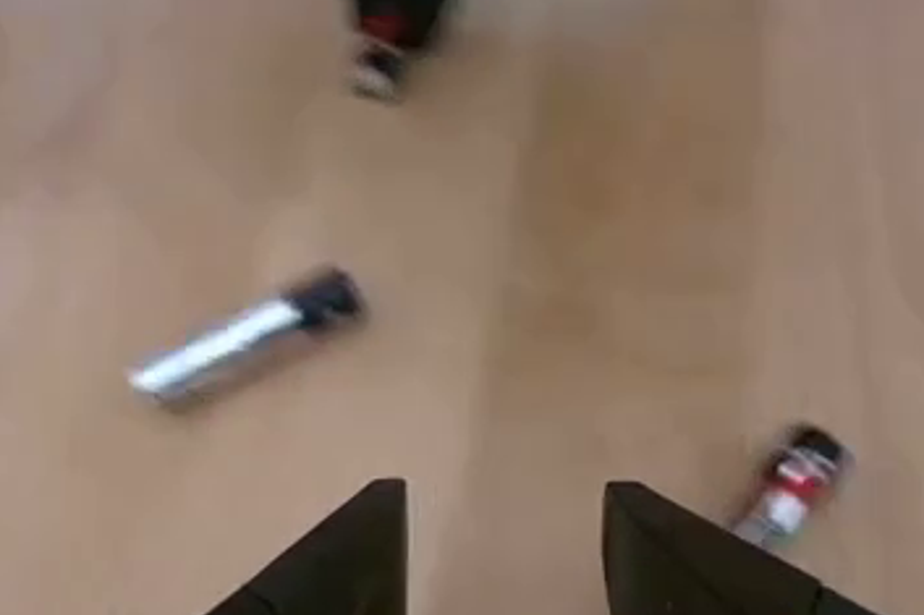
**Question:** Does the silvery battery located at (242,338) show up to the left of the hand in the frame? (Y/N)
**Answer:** Y.

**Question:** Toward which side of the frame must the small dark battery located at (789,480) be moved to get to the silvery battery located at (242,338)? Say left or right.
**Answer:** Left.

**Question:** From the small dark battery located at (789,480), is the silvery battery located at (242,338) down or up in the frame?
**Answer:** Up.

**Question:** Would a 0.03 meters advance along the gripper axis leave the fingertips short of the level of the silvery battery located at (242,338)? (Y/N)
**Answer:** Y.

